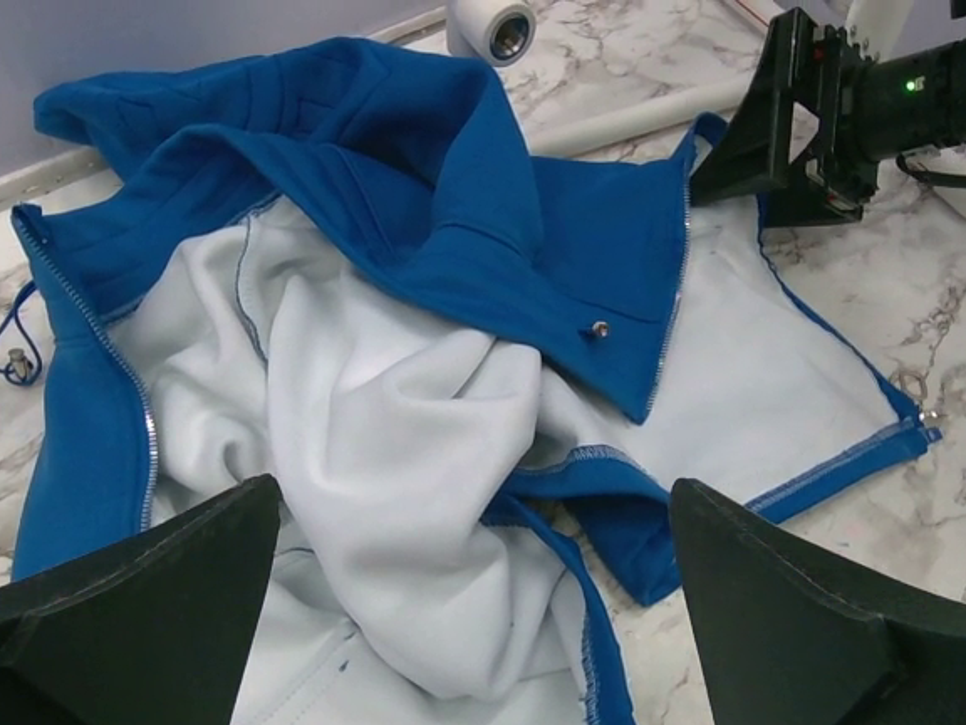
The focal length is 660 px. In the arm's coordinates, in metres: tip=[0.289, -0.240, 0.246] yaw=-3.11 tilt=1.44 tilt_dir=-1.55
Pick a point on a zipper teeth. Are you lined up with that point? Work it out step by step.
Zipper teeth: at (34, 244)
Where the gripper would land if it went straight down: (463, 657)
Error right in the image ~ -0.226 m
Error up in the image ~ 0.187 m
Image right, in the arm's axes = (cos(yaw), sin(yaw)) = (cos(-3.11), sin(-3.11)) = (-1.000, -0.032)
Image up, in the arm's axes = (-sin(yaw), cos(yaw)) = (0.032, -1.000)
Move = error right * image right + error up * image up = -0.226 * (-1.000, -0.032) + 0.187 * (0.032, -1.000) = (0.232, -0.180) m
New position = tip + move = (0.289, -0.240) + (0.232, -0.180) = (0.521, -0.420) m
Length of the move = sqrt(0.232**2 + (-0.180)**2) = 0.294 m
Lined up (within 0.02 m)? 0.294 >= 0.02, so no
